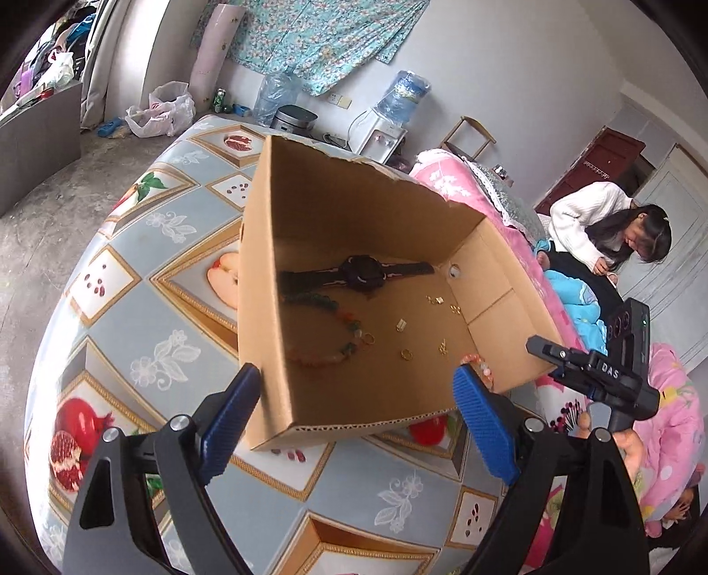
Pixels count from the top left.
Need depth of the surface at x=136, y=368 from the camera. Answer in m. Just the number.
0.151
Need depth of the surface at x=252, y=295 from the camera. Answer in m. Just the number.
0.168
Need depth of the surface at x=459, y=326 from the camera. Answer in m. Just the number.
0.357
